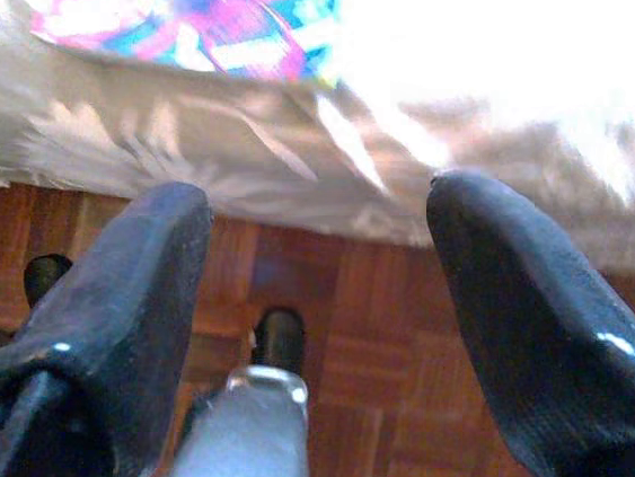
Input: Next, the distance between the spot at (194,74) and the magazine located at (182,14). Report lengths in centimetres.
Output: Straight line: 3.2 cm.
Input: Relative to the camera, is the magazine located at (182,14) nearer than the spot at (43,240)?
Output: Yes
Input: Estimate the camera's range to the spot at (549,96). Report lengths in centimetres.
Output: Looks like 26.6 cm.
